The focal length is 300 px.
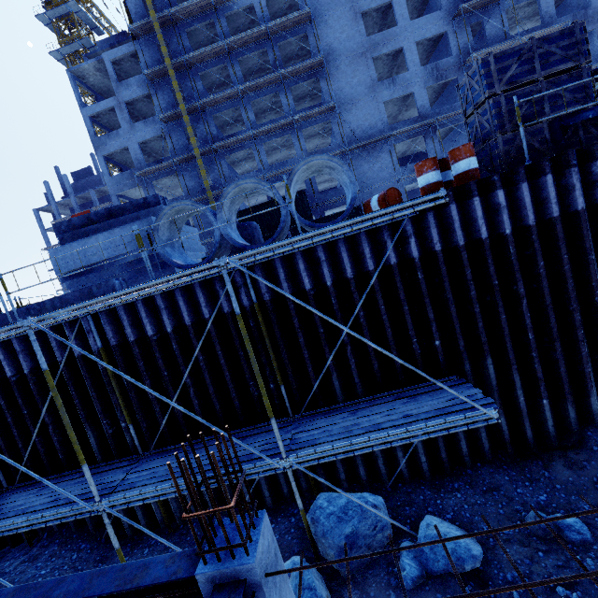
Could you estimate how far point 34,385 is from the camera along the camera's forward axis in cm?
767

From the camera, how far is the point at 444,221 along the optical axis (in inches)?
261

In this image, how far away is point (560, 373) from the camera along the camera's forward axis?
6.78 meters

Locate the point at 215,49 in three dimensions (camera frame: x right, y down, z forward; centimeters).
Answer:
(-764, -2283, 2731)

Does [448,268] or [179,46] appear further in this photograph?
[179,46]

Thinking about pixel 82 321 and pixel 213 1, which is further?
pixel 213 1

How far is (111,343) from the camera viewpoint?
291 inches

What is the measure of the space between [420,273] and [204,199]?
27.8 meters

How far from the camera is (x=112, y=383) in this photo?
736 centimetres

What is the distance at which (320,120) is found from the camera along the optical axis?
2864 centimetres

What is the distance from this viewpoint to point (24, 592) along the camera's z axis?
343 cm

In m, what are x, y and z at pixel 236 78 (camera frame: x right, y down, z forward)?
(-5.90, -20.91, 28.41)

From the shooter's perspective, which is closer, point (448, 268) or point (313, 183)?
point (448, 268)

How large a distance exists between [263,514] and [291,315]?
13.8 feet

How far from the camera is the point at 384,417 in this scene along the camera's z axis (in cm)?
615

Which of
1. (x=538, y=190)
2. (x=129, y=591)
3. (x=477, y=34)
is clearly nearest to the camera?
(x=129, y=591)

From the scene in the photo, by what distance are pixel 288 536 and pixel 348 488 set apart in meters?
1.75

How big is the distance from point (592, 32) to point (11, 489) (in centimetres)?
4804

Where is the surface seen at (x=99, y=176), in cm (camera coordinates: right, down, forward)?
(-3918, -2413, 5872)

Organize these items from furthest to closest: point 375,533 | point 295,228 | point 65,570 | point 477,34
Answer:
point 477,34 → point 295,228 → point 65,570 → point 375,533

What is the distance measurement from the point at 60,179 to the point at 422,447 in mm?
77385

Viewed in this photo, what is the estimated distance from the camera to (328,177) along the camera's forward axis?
35.4m

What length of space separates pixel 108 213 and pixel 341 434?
439 inches
